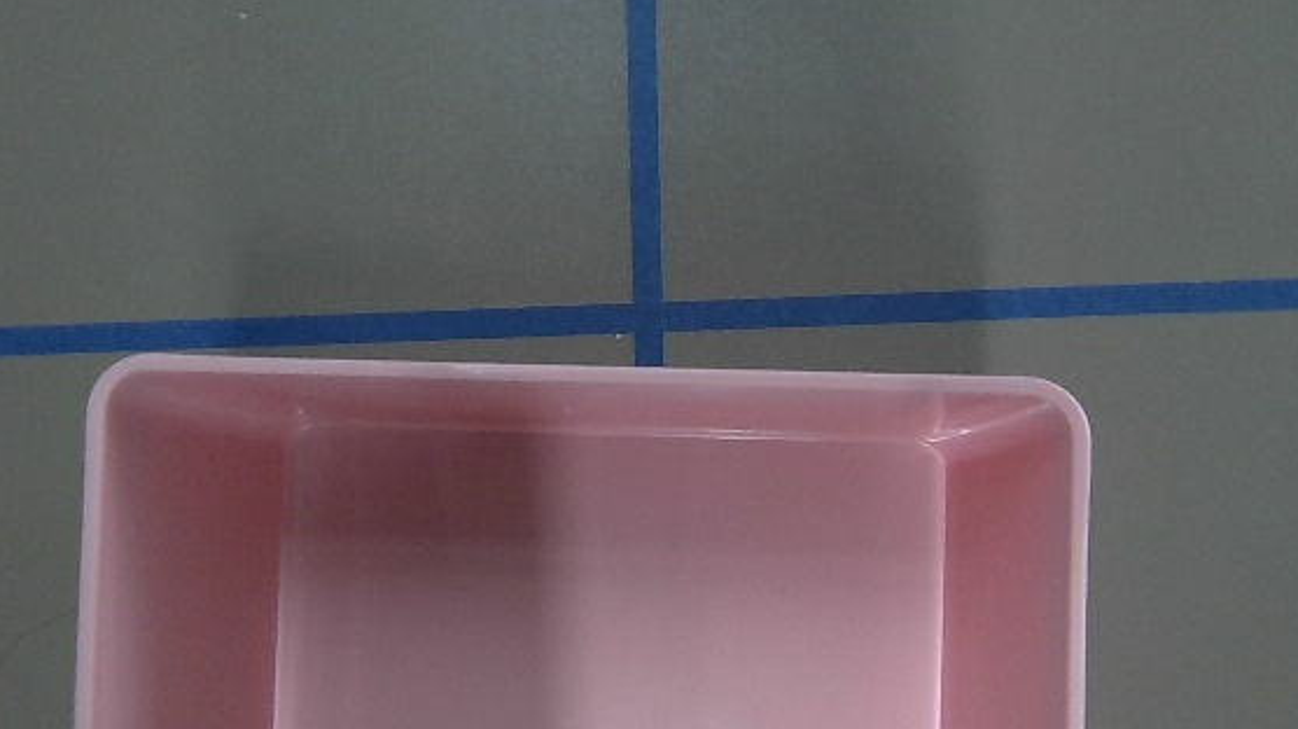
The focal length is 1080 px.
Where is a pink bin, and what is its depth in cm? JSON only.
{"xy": [521, 695], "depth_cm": 36.3}
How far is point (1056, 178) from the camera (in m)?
0.36
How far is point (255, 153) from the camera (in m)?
0.37
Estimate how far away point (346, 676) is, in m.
0.36
